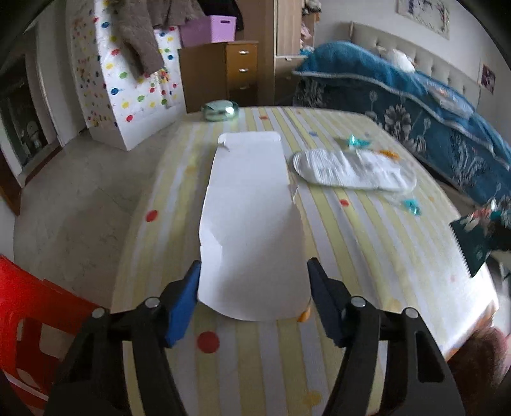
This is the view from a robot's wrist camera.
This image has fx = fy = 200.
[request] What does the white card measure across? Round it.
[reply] 8 cm
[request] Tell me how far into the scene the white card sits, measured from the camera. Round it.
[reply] 17 cm
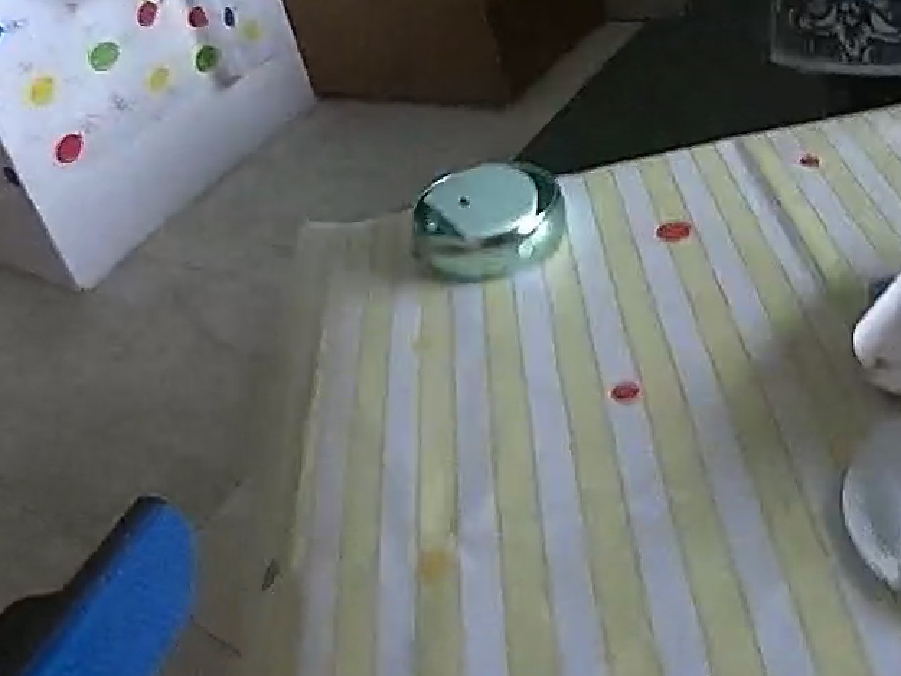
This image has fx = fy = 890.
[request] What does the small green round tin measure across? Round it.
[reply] 7 cm
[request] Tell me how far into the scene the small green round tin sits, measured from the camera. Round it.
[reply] 37 cm
